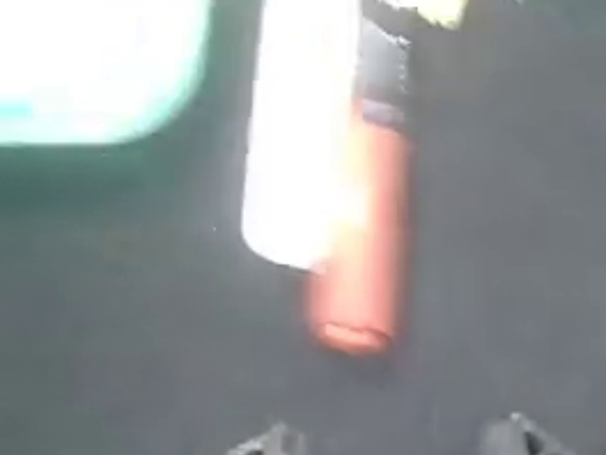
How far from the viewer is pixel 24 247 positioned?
19.1cm

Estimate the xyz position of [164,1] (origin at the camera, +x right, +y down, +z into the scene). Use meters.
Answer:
(-0.026, -0.043, 0.208)

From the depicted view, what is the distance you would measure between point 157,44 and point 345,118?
0.124ft

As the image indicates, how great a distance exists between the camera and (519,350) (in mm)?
189

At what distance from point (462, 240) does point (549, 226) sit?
0.018 meters

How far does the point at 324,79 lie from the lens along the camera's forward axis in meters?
0.207

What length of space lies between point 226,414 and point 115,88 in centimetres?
6.4

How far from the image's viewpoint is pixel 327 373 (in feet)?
0.606

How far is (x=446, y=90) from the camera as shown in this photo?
21.0cm

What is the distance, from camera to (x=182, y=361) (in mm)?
184

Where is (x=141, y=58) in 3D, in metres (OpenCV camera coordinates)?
(-0.030, -0.031, 0.202)

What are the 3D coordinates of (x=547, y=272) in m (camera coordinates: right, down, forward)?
(0.046, 0.008, 0.195)

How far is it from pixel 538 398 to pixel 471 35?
7.7 centimetres

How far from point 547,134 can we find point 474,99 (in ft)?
0.053

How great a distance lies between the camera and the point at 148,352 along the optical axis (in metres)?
0.184

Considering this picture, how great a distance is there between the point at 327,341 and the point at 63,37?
75 mm

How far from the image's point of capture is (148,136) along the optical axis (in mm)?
202

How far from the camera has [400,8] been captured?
0.709 feet
